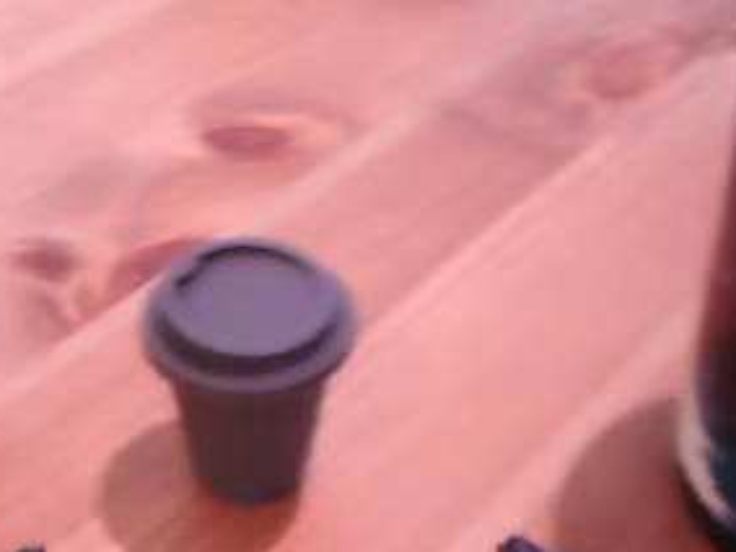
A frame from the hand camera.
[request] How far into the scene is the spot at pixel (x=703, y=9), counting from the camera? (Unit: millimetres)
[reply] 367 millimetres
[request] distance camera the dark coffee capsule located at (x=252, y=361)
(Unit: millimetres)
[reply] 183 millimetres
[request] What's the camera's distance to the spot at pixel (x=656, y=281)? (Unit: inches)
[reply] 10.5 inches
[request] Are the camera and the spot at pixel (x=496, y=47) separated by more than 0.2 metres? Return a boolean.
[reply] True
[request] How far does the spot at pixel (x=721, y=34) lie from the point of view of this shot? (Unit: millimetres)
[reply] 354 millimetres
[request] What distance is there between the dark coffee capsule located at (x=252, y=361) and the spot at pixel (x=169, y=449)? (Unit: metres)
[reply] 0.046 metres
